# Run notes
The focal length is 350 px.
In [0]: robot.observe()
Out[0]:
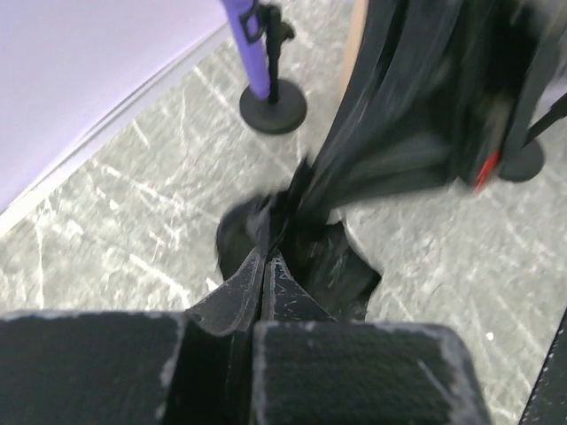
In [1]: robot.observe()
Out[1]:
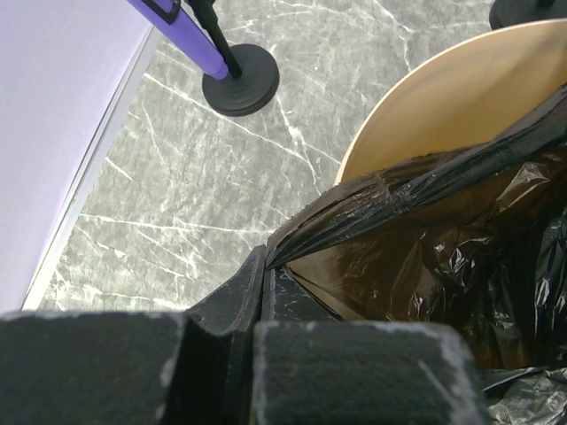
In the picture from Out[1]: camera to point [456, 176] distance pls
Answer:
128 millimeters
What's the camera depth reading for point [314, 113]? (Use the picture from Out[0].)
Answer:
595 millimeters
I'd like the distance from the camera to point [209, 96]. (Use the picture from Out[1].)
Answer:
503 millimeters
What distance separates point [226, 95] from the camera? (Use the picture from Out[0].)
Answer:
603 millimeters
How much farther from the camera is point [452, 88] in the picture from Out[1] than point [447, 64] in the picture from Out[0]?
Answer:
88 millimeters
